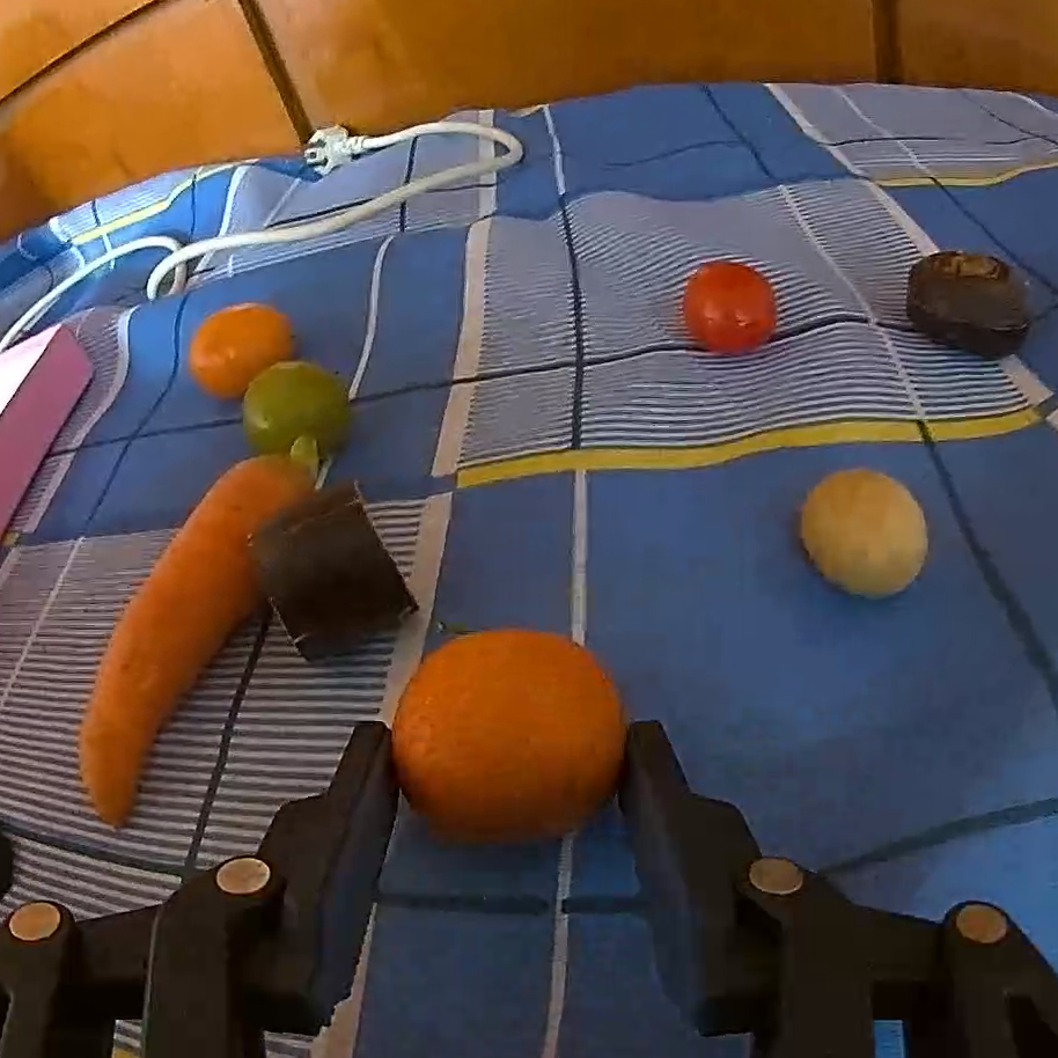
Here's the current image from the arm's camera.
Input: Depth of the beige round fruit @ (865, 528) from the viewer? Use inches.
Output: approx. 5 in
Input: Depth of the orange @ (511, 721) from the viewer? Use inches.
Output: approx. 4 in
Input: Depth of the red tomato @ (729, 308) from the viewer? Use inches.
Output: approx. 7 in
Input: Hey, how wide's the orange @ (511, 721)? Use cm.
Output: approx. 4 cm
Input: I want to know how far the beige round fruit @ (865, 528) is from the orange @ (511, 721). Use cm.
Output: approx. 8 cm
